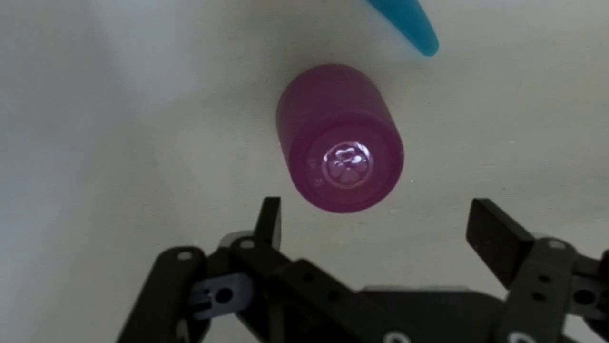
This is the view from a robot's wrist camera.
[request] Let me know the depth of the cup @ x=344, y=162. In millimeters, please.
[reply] 158 millimeters
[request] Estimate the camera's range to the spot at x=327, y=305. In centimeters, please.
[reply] 8.1 centimeters
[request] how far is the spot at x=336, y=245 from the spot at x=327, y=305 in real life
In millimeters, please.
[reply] 217 millimeters
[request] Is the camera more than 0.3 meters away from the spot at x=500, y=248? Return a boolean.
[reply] false
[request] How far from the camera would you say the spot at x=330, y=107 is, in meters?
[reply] 0.160 meters
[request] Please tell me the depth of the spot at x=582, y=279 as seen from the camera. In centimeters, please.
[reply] 11.1 centimeters
